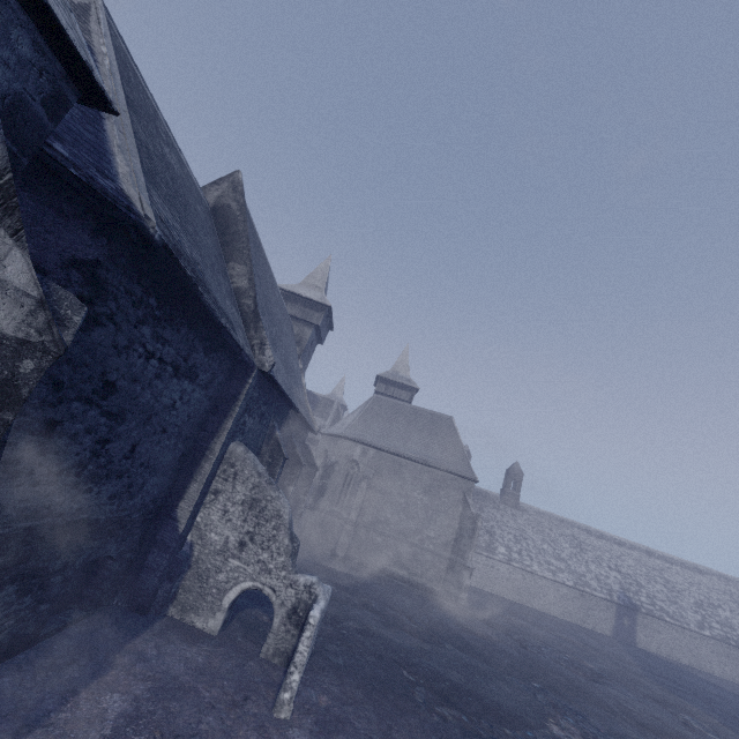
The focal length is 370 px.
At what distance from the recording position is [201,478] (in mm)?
10266

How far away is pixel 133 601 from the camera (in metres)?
9.33

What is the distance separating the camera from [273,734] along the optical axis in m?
6.83

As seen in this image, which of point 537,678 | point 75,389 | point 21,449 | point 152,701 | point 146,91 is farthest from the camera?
point 537,678

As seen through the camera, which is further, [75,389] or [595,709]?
[595,709]

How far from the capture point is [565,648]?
22.0 m

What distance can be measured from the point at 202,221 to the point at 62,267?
6.24 m

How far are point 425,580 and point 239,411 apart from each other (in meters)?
19.0

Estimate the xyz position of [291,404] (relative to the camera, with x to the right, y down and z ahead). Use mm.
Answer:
(-3273, 1479, 15516)

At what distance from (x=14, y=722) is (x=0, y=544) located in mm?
2533

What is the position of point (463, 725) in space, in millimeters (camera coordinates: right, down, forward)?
(2414, 9136, 9477)

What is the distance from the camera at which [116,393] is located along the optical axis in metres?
6.66

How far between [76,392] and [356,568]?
21675 mm

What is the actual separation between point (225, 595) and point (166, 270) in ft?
27.4

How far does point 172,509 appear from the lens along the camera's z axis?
10.0 m

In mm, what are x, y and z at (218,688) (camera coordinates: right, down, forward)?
(-3082, 6531, 7559)

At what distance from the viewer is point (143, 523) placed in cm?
931

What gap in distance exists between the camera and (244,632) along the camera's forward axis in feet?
33.6

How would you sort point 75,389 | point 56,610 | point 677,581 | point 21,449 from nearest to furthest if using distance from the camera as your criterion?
point 21,449 → point 75,389 → point 56,610 → point 677,581

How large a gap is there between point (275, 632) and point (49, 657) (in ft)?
15.2

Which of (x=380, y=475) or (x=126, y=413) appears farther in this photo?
(x=380, y=475)

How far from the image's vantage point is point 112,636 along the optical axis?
8.00 metres
